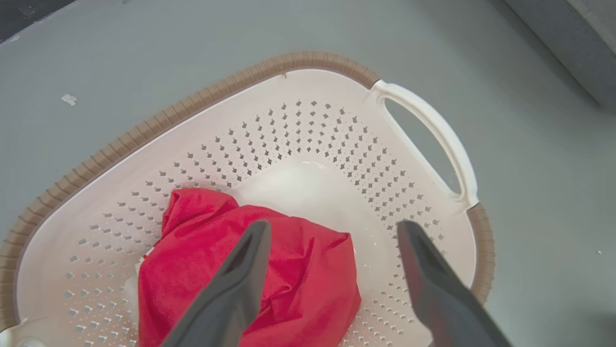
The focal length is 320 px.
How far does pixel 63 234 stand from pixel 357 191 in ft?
0.80

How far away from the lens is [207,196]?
0.30 meters

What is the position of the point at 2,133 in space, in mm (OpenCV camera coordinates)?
(-322, -43, 359)

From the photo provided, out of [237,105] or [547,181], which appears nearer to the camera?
[237,105]

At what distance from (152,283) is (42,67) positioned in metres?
0.29

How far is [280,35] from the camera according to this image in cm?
41.6

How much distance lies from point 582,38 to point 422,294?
0.41 metres

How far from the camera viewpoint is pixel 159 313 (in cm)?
27.4

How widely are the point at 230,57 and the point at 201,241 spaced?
0.23 metres

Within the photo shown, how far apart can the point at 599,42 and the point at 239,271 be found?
0.43 m

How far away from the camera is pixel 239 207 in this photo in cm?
31.2

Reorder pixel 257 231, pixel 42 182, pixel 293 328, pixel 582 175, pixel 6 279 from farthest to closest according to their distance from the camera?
1. pixel 582 175
2. pixel 42 182
3. pixel 293 328
4. pixel 6 279
5. pixel 257 231

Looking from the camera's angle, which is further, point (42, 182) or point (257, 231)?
point (42, 182)

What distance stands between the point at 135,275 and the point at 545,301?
452 millimetres

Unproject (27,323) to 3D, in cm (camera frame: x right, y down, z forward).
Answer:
(-16.7, 8.9, 19.7)

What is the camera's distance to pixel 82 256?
24.5 centimetres

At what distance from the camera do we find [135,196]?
25.6 cm

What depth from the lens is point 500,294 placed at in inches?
13.75

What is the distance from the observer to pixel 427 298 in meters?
0.07

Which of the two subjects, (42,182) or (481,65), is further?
(481,65)

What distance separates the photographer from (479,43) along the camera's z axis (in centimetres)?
44.0

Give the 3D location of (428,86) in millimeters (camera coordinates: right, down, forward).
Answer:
(160, -114, 415)

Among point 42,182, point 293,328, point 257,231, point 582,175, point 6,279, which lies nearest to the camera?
point 257,231
